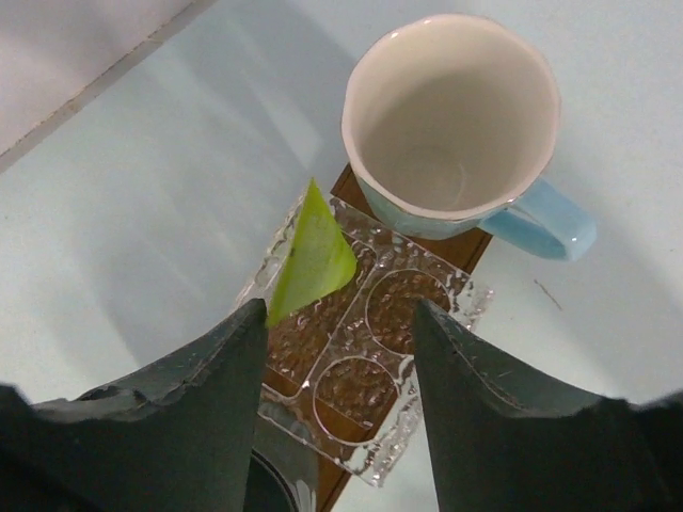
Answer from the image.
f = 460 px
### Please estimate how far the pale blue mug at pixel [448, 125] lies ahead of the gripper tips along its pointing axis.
Close to 12.8 centimeters.

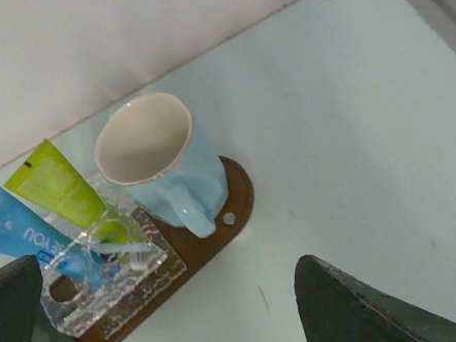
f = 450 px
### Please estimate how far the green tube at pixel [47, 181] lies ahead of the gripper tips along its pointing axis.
Close to 14.8 centimeters.

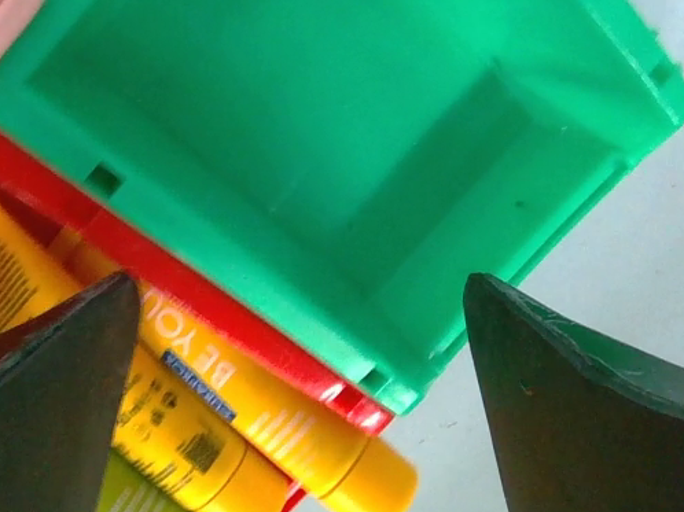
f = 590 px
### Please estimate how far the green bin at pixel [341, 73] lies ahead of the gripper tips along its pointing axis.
Close to 9.4 centimeters.

